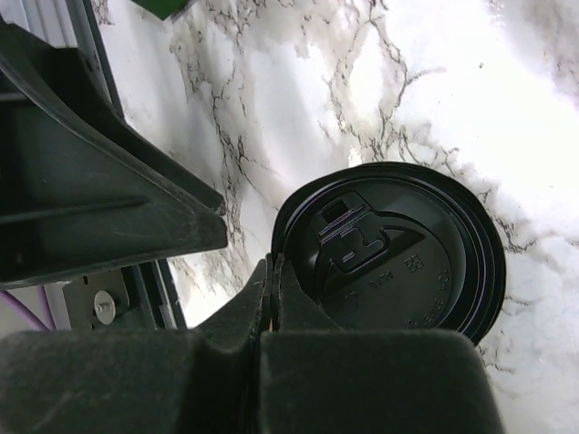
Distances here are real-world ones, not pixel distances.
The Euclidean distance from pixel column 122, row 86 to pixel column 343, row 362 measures 33.3 centimeters.
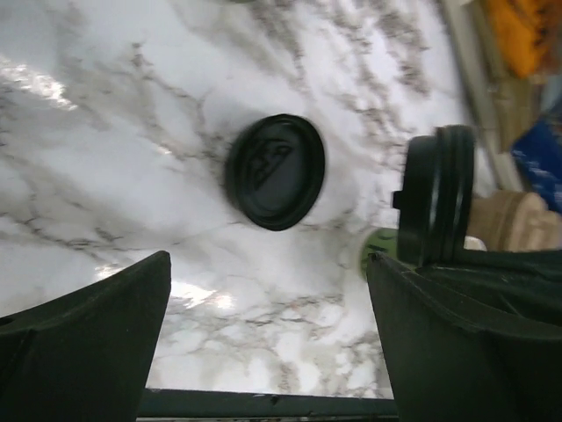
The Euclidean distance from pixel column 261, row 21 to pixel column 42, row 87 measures 16.0 centimeters.
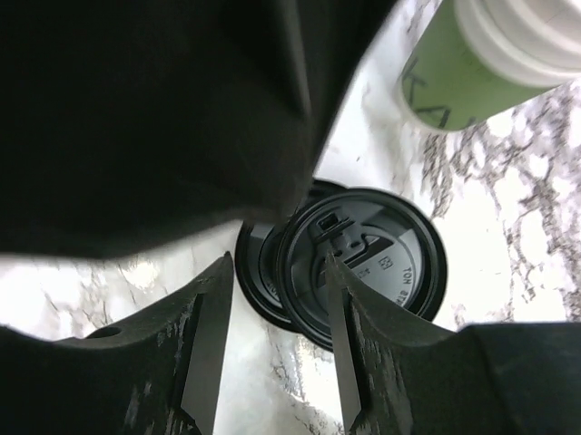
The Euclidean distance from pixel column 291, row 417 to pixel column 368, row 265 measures 11.3 centimeters.
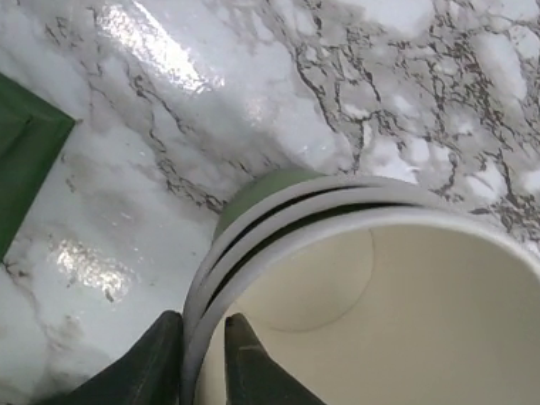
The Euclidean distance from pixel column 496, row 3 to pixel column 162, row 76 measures 14.6 centimeters.
